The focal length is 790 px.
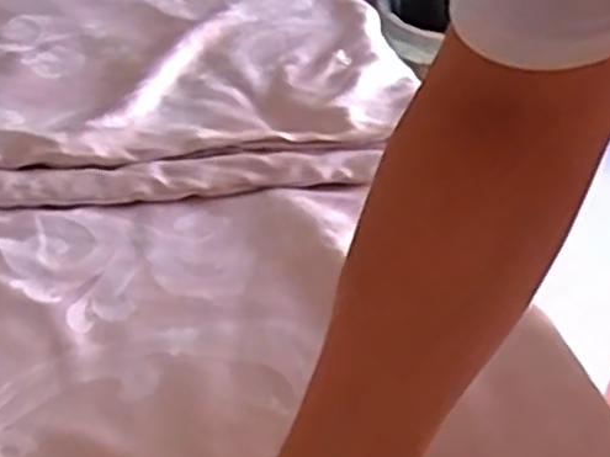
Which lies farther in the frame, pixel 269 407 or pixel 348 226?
pixel 348 226

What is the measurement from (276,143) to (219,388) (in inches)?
9.88

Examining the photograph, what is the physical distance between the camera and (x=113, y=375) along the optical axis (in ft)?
1.681

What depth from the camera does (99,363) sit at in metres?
0.517

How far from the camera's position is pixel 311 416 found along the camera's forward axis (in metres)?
0.343

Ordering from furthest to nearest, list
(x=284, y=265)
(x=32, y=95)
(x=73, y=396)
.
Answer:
(x=32, y=95), (x=284, y=265), (x=73, y=396)

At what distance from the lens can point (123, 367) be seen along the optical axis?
20.38 inches

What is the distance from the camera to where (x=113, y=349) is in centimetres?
52.9

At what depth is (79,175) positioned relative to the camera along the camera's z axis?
639mm

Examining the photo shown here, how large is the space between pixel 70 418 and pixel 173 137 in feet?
0.931

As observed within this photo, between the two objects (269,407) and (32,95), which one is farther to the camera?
(32,95)

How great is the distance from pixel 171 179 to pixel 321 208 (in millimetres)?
125

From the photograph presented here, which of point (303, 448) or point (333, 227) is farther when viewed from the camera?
point (333, 227)

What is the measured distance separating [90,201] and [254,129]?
16.2 centimetres

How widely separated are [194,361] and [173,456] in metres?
0.075

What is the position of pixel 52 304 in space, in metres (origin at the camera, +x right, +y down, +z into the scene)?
(-0.179, 0.054, 0.548)

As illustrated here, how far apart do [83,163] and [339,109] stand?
24.1 cm

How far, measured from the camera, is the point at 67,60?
753 mm

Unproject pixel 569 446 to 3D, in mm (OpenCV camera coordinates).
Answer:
(149, 123, 492)

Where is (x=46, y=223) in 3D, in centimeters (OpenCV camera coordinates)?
(-20.6, -0.3, 61.1)

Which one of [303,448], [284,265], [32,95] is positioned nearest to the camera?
[303,448]

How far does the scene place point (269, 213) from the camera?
2.138 ft

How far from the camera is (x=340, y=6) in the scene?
2.954ft
